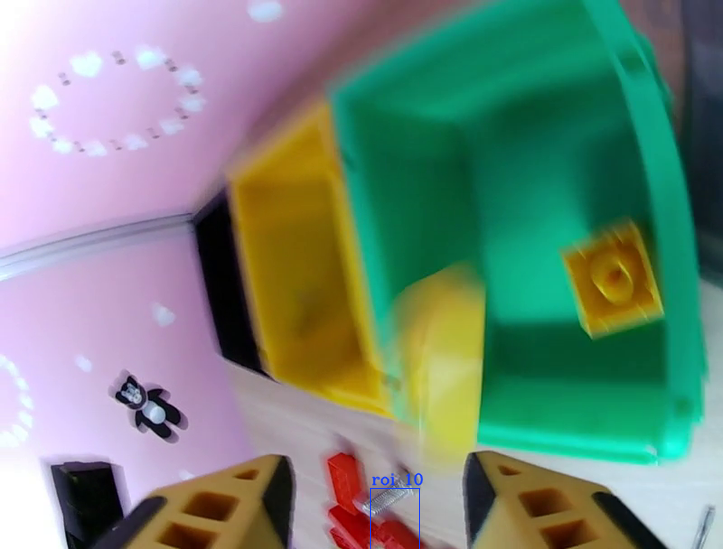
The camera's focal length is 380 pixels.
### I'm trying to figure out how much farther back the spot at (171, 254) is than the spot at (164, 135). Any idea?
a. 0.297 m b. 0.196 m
a

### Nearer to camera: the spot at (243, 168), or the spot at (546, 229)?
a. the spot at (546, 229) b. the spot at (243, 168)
a

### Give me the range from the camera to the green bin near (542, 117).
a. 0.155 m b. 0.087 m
a

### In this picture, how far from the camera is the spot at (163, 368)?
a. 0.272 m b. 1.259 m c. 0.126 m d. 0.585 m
d

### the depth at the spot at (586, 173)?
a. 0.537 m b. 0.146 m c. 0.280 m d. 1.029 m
b

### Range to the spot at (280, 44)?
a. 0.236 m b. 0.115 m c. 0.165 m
a

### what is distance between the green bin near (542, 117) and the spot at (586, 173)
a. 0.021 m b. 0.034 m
b

